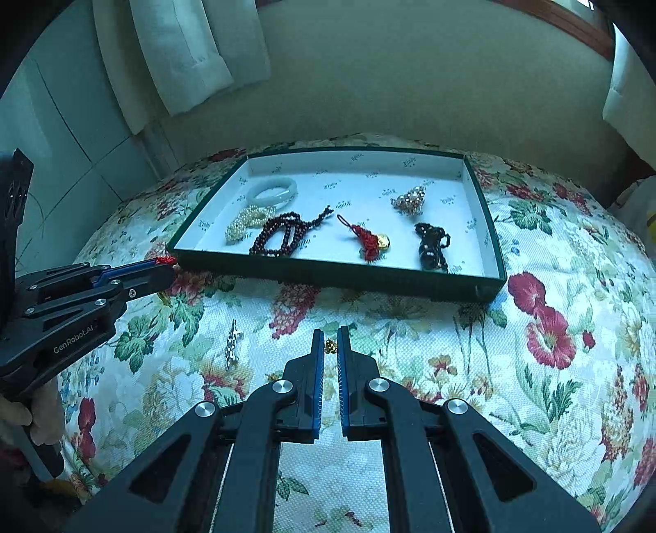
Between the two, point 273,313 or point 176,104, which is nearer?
point 273,313

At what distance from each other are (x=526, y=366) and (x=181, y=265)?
35.3 centimetres

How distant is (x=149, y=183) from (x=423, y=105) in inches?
32.79

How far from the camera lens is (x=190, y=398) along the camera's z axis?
0.544ft

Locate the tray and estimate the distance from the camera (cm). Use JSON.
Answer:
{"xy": [340, 275], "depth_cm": 19.7}

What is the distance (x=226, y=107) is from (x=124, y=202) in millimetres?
361

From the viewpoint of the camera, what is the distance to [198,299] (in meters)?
0.231

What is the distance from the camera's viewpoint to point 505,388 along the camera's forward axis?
0.453ft

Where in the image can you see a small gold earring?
[330, 347]

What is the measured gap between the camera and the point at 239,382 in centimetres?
17.3

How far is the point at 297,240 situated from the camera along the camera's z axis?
0.247 meters

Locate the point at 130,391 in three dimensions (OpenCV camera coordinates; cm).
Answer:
(-20.0, 11.6, 17.0)

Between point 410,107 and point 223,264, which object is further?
point 410,107

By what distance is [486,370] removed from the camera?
15.0cm

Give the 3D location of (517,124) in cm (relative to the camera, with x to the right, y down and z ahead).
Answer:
(40.3, -32.4, 35.7)

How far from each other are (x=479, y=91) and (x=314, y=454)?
615mm

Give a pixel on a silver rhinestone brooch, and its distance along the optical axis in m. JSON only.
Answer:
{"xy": [233, 345], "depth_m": 0.194}

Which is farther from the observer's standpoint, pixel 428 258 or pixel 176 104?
pixel 176 104

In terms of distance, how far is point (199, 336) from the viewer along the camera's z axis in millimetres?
203

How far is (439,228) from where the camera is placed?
0.714 feet
